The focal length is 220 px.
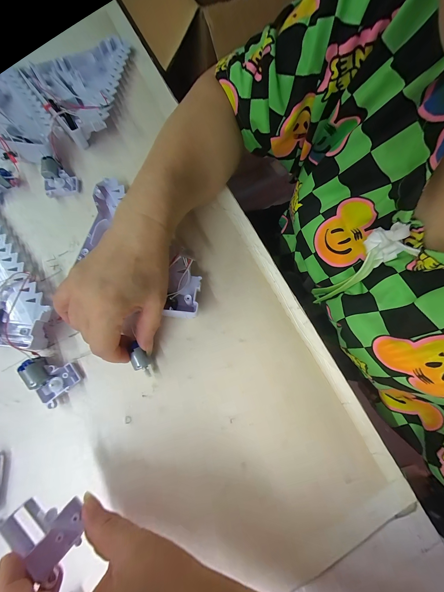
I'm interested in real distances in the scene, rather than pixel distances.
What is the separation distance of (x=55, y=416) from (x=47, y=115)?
37.0cm

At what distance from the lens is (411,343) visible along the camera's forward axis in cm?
17.8

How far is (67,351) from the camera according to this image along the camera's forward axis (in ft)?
0.75

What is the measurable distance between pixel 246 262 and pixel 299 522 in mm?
253

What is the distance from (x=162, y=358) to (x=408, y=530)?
0.27 m

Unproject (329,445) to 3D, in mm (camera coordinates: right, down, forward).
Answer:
(104, 145, 211)

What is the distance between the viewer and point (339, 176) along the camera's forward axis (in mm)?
209

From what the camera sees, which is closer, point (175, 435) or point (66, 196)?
point (175, 435)

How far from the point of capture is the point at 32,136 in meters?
0.28

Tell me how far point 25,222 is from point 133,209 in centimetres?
18.5

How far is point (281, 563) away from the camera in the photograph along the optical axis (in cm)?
18.4

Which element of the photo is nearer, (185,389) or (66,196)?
(185,389)

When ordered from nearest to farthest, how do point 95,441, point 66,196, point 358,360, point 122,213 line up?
point 122,213, point 95,441, point 358,360, point 66,196

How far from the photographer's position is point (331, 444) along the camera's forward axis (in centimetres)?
21.1

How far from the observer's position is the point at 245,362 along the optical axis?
0.745ft

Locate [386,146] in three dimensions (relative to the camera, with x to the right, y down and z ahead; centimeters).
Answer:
(13.0, -11.8, 17.2)

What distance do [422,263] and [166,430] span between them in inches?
10.54

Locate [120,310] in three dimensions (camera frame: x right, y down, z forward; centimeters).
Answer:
(-7.8, 1.1, 16.7)

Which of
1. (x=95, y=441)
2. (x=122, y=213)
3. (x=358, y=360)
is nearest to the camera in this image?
(x=122, y=213)

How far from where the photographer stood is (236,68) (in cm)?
22.3

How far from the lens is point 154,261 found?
0.595ft

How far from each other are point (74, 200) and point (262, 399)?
324 mm

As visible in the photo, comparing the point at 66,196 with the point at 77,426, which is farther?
the point at 66,196
